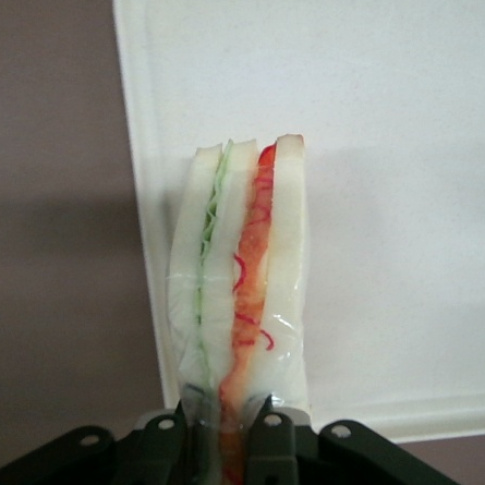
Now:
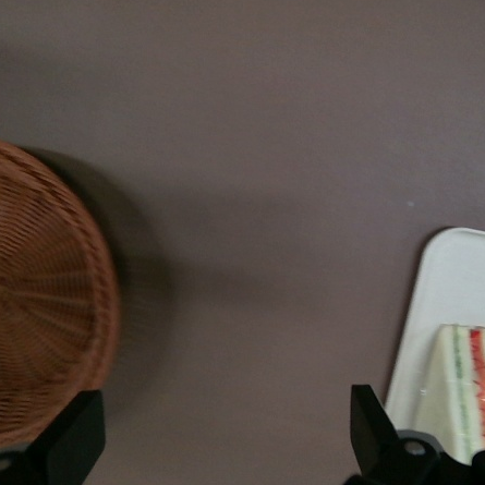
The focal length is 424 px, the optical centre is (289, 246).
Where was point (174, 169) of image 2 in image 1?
out of view
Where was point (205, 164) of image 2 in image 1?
out of view
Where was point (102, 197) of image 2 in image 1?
out of view
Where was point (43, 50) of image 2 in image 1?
out of view
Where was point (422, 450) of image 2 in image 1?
on the gripper
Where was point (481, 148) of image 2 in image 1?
out of view
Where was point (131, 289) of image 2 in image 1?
out of view
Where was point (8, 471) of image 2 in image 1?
on the gripper
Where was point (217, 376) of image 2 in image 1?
out of view
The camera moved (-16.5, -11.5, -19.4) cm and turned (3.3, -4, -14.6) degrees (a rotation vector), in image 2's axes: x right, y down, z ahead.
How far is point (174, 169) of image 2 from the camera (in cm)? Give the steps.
Match in image 1: out of view, so can't triangulate
Depth ≈ 40.4 cm
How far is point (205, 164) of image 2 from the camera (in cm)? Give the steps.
Match in image 1: out of view, so can't triangulate
Depth ≈ 40.3 cm
